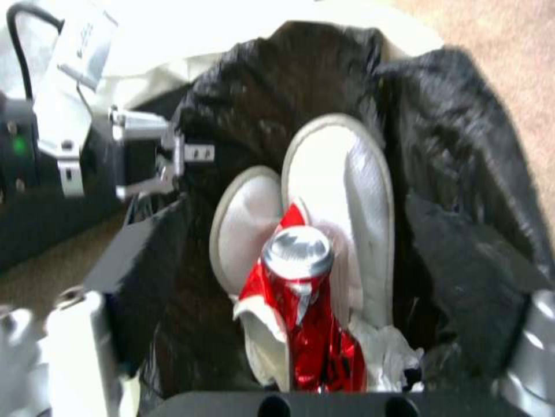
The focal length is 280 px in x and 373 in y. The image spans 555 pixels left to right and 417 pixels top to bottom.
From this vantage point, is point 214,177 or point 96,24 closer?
point 96,24

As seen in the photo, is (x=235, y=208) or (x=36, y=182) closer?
(x=36, y=182)

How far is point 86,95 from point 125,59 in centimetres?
19.1

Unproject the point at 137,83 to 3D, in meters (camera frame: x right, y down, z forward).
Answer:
(-0.200, -0.135, 0.398)

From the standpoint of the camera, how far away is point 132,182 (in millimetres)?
230

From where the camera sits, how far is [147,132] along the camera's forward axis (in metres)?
0.23

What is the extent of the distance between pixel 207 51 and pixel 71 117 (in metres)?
0.21

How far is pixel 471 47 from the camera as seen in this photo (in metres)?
0.92

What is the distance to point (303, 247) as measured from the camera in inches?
10.55

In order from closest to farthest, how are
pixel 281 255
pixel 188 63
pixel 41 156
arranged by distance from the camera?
pixel 41 156, pixel 281 255, pixel 188 63

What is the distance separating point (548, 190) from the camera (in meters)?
0.68

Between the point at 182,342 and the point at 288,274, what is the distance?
11.2 cm

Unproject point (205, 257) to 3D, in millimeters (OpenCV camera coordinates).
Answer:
(-78, 39, 304)

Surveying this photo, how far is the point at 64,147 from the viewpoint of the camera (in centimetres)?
20.8

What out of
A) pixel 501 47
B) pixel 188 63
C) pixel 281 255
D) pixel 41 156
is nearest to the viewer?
pixel 41 156

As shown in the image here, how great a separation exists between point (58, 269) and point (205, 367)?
622mm

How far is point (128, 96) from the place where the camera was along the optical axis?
404 mm

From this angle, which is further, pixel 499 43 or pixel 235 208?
pixel 499 43

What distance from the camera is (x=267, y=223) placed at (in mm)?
322

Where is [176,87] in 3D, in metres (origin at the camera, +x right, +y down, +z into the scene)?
(-0.155, -0.140, 0.426)

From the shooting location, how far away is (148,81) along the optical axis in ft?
1.32

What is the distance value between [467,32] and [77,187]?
1.18 metres

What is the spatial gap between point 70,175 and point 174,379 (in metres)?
0.15
